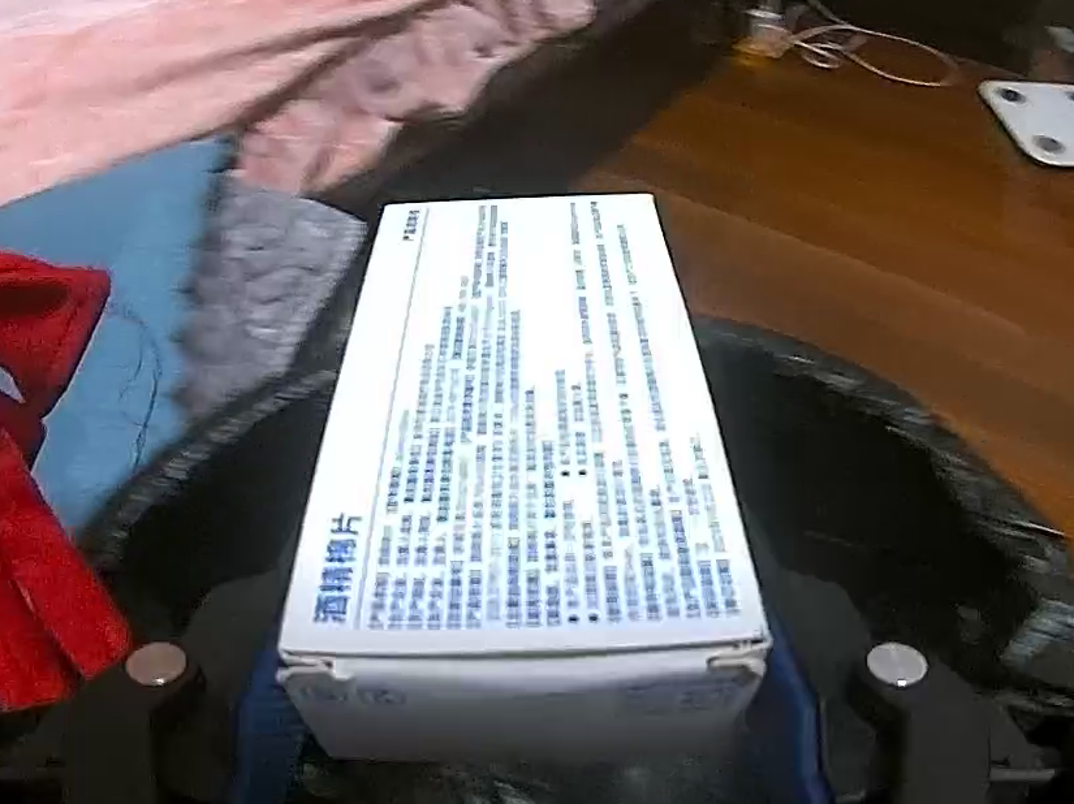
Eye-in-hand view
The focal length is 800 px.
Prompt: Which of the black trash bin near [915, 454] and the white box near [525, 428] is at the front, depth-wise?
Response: The white box is the nearer one.

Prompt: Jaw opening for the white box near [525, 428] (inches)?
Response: Best guess: 2.1 in.

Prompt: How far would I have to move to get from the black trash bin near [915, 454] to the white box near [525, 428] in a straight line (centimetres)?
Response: About 19.1 cm, straight-line.

